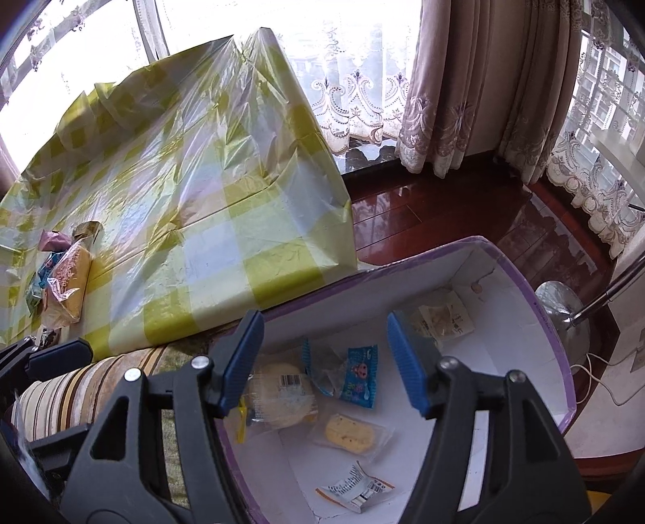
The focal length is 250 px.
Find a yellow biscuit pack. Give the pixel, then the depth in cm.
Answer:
(349, 433), 21.7 cm

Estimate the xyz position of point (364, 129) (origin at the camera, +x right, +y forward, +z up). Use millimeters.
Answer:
(177, 1036, 559)

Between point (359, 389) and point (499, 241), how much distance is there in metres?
1.093

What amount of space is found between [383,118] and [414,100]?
23.4 centimetres

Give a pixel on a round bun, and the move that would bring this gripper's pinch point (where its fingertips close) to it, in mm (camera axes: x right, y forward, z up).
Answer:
(282, 393), offset (-44, 85, -104)

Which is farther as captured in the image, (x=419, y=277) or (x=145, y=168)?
(x=145, y=168)

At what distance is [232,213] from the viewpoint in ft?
0.786

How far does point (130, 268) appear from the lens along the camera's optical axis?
21.3 cm

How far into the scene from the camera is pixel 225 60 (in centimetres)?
35.1

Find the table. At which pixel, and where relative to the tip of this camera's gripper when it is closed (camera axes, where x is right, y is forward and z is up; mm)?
(202, 210), offset (-137, 118, 82)

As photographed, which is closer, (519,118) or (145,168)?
(145,168)

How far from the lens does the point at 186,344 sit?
0.604 feet

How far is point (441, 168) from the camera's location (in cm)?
98.4

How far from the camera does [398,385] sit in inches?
9.78

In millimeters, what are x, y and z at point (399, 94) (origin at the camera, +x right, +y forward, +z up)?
(331, 916, 702)

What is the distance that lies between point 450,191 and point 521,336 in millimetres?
1087

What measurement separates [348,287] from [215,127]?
1.025 feet

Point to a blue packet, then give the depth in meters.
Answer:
[359, 377], 0.241 meters

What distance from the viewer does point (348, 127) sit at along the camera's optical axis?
0.971m

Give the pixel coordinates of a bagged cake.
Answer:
(69, 282)

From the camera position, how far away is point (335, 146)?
3.366ft
